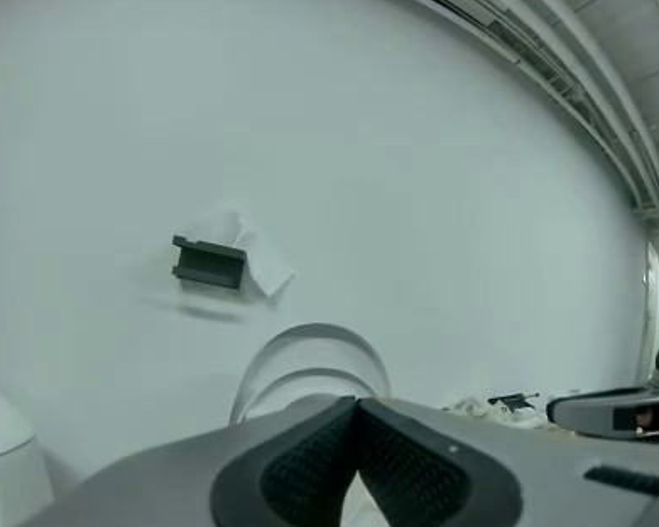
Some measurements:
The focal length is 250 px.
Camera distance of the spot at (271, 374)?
~20.4 inches
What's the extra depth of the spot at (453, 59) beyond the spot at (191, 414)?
~16.2 inches
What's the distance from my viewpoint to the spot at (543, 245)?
~41.8 inches
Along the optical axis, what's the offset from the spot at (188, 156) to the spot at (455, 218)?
~9.1 inches
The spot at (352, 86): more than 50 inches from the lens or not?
Nope
